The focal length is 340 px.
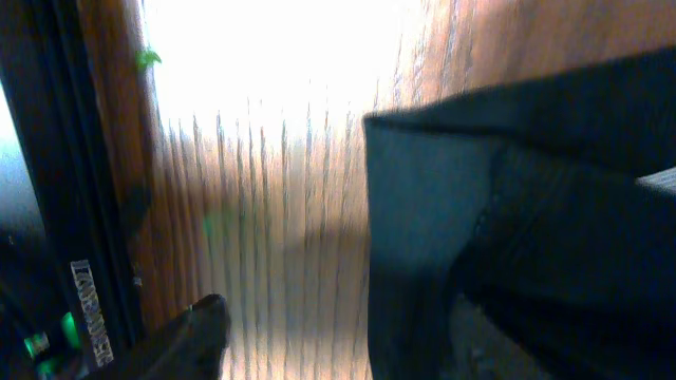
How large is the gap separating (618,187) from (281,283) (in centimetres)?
10.1

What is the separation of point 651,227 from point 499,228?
0.04 metres

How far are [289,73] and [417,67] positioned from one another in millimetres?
34

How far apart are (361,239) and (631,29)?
0.09 metres

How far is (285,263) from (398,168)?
0.05m

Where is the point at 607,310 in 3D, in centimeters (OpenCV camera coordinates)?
(7.2, 3.3, 9.2)

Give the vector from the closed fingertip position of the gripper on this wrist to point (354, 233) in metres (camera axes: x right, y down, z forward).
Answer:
(0.005, -0.020, 0.013)

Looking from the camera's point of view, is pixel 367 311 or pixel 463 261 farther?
pixel 367 311

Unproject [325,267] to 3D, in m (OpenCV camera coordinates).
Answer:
(-0.005, 0.025, 0.114)

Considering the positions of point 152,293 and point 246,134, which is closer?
point 246,134

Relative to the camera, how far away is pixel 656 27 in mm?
79

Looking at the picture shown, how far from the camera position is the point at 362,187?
0.335ft

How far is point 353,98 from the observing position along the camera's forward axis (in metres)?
0.09

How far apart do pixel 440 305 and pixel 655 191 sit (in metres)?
0.06

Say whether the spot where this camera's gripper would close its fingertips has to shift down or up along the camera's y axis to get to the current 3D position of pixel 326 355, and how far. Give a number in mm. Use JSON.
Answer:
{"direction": "down", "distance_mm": 28}

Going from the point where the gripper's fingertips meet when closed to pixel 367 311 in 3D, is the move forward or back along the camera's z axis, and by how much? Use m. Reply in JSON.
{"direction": "forward", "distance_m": 0.022}

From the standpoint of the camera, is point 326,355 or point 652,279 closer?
point 652,279

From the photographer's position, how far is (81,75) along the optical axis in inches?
3.79

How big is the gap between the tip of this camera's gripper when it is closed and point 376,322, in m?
0.02

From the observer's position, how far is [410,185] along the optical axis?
0.297 ft

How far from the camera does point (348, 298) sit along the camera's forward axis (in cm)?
11.7

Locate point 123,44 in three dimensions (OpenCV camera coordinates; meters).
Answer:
(-0.062, -0.042, 0.096)

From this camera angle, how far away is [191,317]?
7.6 centimetres

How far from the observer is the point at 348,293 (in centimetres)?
11.7

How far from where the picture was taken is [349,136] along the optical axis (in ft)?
0.32
